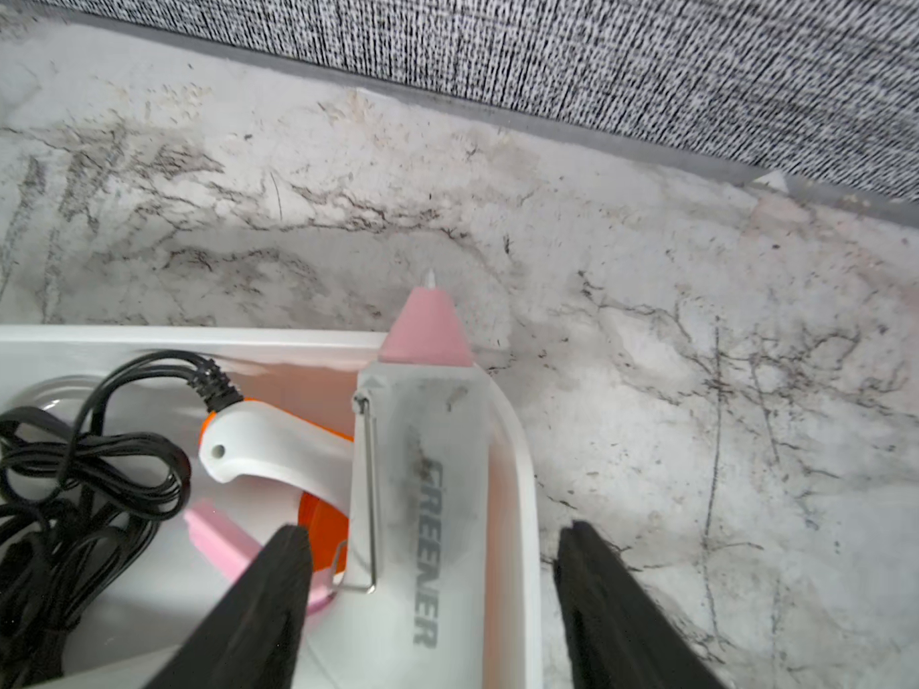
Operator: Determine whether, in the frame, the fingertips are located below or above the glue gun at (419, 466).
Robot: The fingertips appear below the glue gun at (419, 466) in the frame.
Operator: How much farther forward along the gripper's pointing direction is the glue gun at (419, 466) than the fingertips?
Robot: Roughly 0.029 m ahead of the tips.
